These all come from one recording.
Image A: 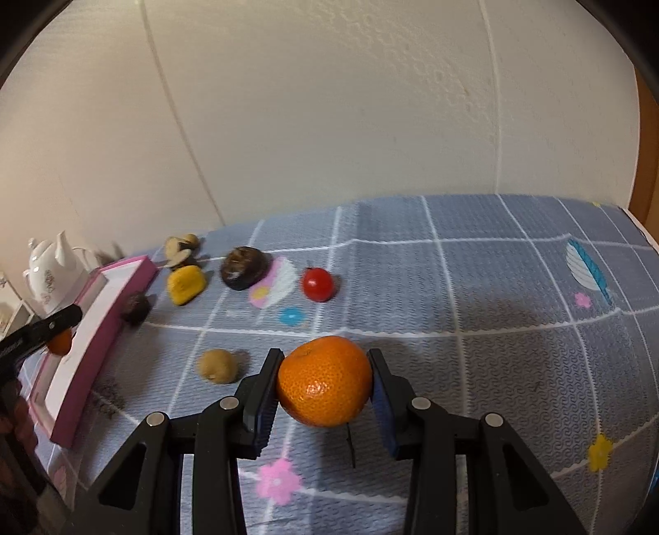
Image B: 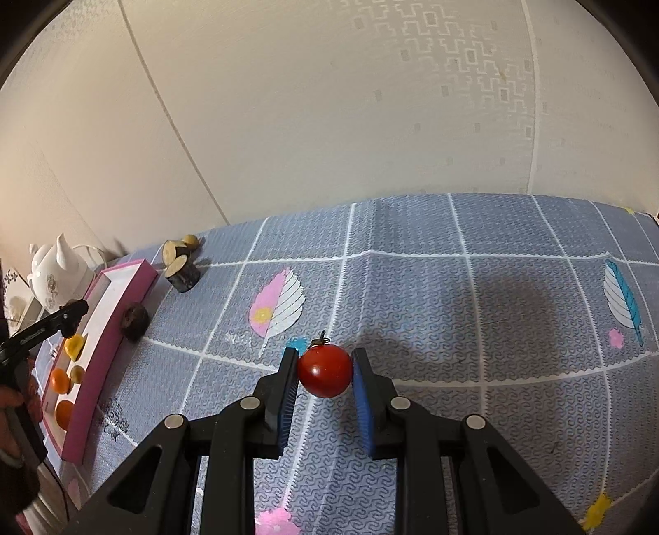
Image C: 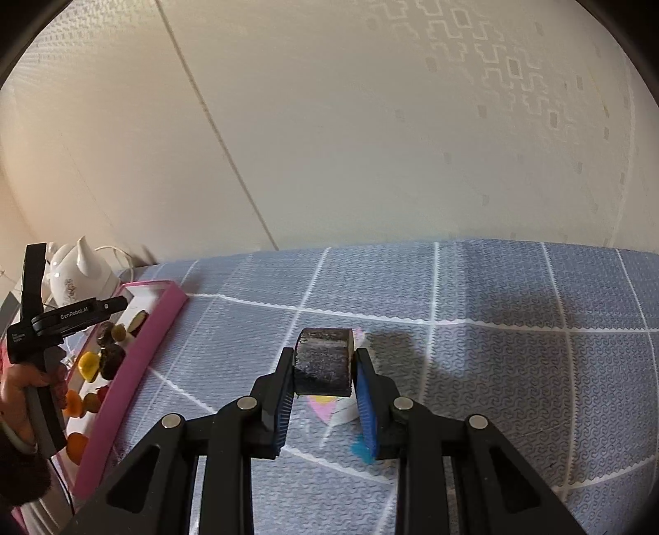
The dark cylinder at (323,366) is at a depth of 11 centimetres.
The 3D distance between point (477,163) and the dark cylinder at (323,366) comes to 18 centimetres.
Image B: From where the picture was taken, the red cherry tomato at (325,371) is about 11 centimetres away.
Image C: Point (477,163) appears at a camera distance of 16 centimetres.
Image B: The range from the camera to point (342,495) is 10 centimetres.
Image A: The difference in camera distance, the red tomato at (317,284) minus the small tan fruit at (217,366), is 4 centimetres.
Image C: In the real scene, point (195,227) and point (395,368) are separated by 31 centimetres, point to point.
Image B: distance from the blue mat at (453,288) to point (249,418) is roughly 16 centimetres
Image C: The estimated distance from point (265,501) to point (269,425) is 10 centimetres.
